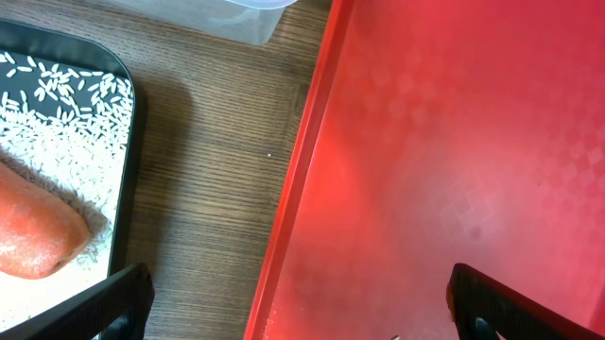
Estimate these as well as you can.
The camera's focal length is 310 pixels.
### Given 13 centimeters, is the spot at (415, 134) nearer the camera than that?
No.

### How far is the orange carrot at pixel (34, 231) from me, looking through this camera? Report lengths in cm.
14.5

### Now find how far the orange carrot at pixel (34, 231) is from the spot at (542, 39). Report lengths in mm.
329

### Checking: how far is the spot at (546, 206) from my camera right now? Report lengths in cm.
23.4

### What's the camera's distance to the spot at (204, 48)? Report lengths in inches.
7.2

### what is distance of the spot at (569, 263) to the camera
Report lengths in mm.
245

